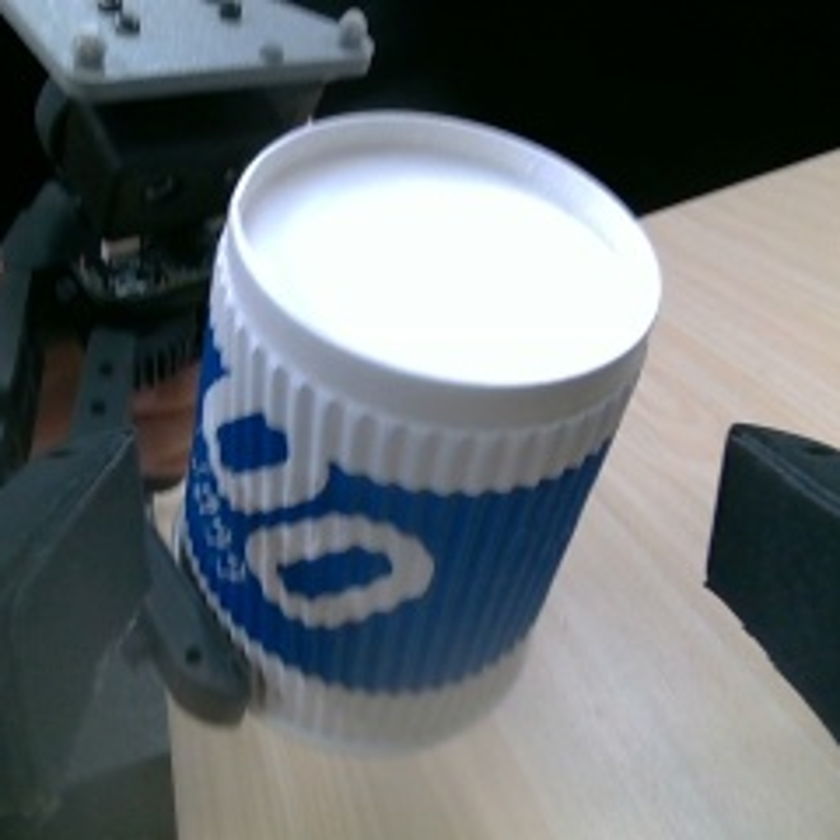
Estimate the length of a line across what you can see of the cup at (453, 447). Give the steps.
Real size ≈ 5.9 cm
Endpoints: (205, 381), (591, 484)
Apparent size = √((591 - 205)² + (484 - 381)²) = 400 px
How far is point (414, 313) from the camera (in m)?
0.098
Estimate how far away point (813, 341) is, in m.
0.371
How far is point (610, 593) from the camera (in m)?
0.278
